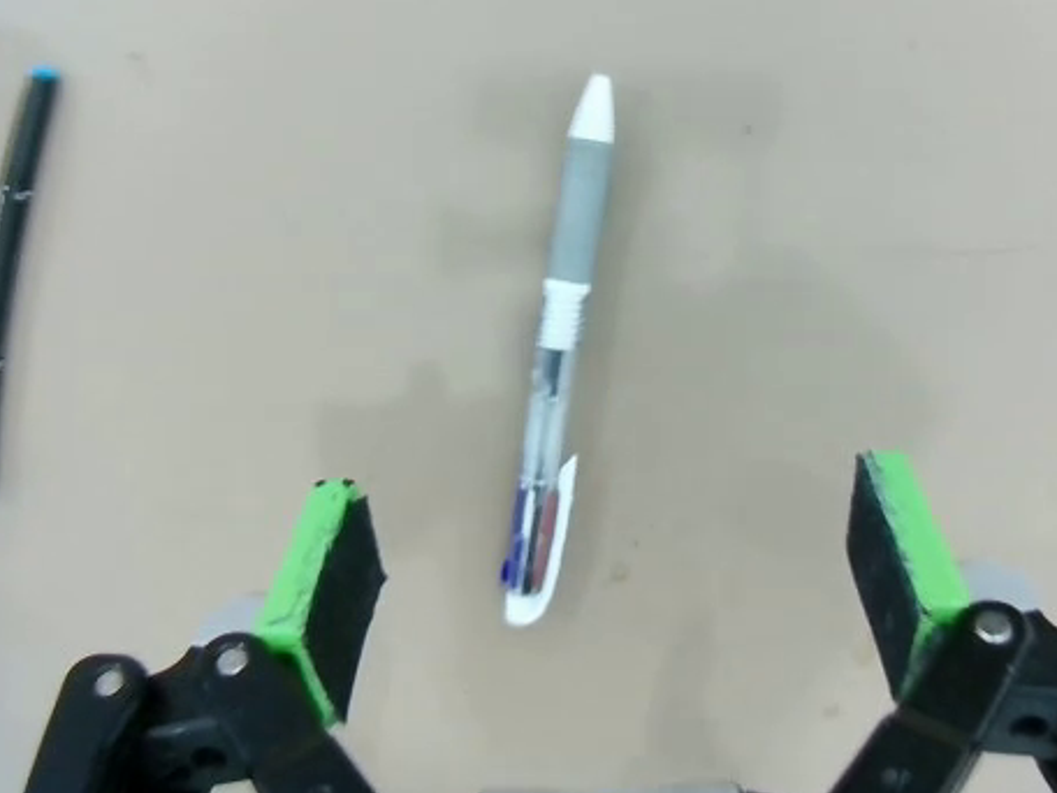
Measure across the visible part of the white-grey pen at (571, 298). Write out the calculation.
Actual span ≈ 14.5 cm
Opposite edges: (525, 624), (603, 75)
Apparent span = √((603 - 525)² + (624 - 75)²) = 555 px
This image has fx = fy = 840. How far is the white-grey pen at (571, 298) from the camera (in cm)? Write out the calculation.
Distance from the camera = focal length × actual span / apparent span = 840 × 14.5 / 555 = 21.9 cm
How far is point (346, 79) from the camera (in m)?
0.206
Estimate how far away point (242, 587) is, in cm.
21.8
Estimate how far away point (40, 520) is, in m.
0.213
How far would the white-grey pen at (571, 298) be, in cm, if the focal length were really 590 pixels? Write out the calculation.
Distance from the camera = focal length × actual span / apparent span = 590 × 14.5 / 555 = 15.4 cm
